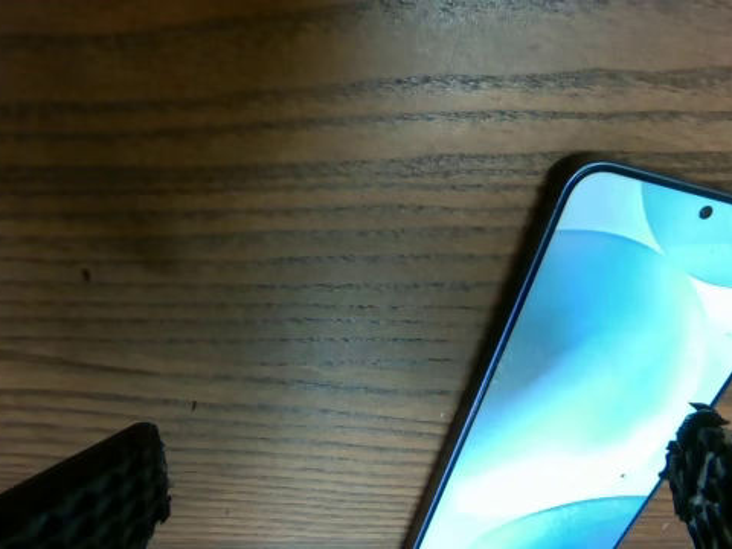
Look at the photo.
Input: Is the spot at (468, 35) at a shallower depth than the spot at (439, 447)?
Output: Yep
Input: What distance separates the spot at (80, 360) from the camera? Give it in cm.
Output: About 13.0 centimeters
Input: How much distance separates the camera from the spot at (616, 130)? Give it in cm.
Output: About 11.1 centimeters
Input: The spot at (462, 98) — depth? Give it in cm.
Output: About 10.6 centimeters
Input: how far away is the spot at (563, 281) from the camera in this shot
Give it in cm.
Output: About 11.9 centimeters
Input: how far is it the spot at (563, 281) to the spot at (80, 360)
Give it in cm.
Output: About 12.3 centimeters
